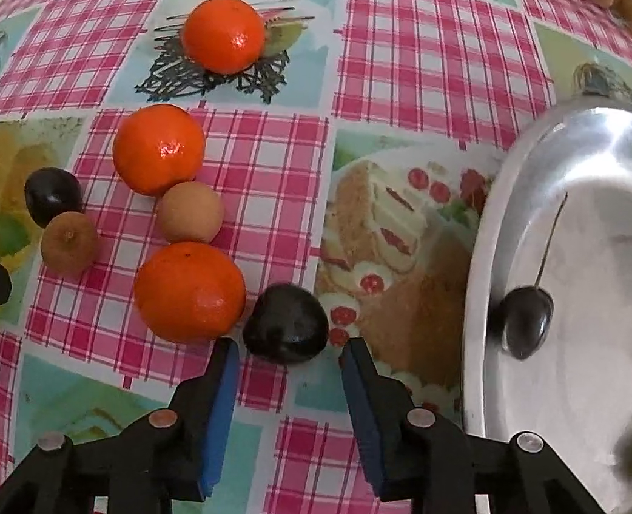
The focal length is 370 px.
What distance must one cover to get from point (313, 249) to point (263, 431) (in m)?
0.070

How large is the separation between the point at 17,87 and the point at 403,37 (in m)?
0.248

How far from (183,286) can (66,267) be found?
2.31 inches

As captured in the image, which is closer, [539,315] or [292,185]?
[539,315]

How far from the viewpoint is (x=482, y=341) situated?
0.100m

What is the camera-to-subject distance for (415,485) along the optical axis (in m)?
0.063

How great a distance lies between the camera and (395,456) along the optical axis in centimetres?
6.9

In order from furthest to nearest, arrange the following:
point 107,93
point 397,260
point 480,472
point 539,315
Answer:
point 107,93 → point 397,260 → point 539,315 → point 480,472

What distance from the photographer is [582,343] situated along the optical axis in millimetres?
130

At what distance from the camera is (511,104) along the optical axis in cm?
16.3

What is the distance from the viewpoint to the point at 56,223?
12.0cm

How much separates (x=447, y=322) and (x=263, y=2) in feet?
0.647

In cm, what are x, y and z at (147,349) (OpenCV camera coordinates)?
(-6.4, 3.6, 12.9)

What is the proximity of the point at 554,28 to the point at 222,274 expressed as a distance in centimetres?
26.3

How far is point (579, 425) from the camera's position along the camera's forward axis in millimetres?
120

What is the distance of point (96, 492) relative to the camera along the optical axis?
0.059 metres

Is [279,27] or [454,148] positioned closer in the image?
[454,148]

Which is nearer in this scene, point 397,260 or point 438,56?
point 397,260

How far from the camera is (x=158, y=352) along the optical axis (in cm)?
12.9

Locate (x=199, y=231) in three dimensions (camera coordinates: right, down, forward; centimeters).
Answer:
(-4.1, -0.9, 12.5)

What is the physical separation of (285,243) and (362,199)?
0.116 ft

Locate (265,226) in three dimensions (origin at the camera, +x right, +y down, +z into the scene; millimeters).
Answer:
(-20, -12, 144)

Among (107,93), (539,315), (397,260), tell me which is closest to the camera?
(539,315)
